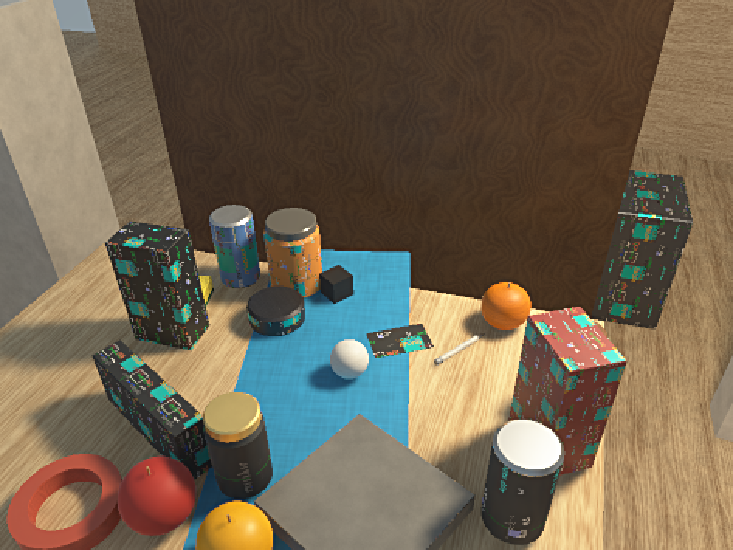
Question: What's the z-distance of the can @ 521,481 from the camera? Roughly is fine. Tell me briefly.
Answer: Around 56 cm.

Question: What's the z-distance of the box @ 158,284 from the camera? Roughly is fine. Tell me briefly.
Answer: Around 80 cm.

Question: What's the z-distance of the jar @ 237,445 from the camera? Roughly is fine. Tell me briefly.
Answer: Around 61 cm.

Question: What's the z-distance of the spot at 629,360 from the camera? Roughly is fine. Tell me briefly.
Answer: Around 207 cm.

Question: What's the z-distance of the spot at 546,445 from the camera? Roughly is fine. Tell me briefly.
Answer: Around 57 cm.

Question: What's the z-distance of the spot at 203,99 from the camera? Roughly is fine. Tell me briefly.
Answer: Around 117 cm.

